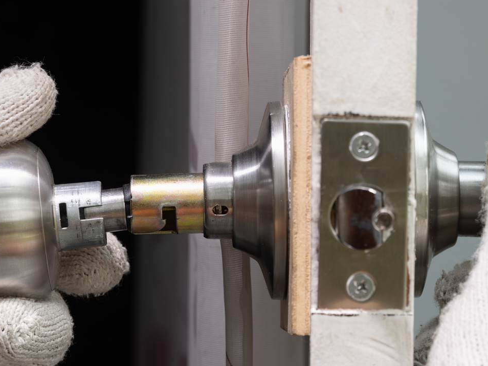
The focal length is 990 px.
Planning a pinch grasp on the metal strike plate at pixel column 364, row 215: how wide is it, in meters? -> Close to 0.025 meters.
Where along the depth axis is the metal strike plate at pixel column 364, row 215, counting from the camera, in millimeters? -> Looks like 281 millimeters.
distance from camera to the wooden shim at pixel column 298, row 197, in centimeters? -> I'd estimate 28.6 centimeters.
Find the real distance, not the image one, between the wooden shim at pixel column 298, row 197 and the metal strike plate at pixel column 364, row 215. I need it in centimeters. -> Roughly 2.1 centimeters.
